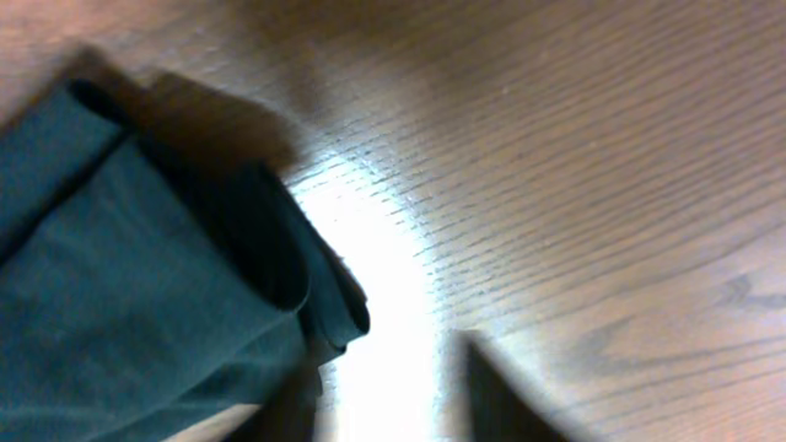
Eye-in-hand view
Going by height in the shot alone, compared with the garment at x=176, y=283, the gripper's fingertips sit lower.
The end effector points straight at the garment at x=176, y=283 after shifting 2.4 inches to the left and 0.3 inches up.
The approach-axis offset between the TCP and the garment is 0.9 inches.
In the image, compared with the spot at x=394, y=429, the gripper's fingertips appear higher.
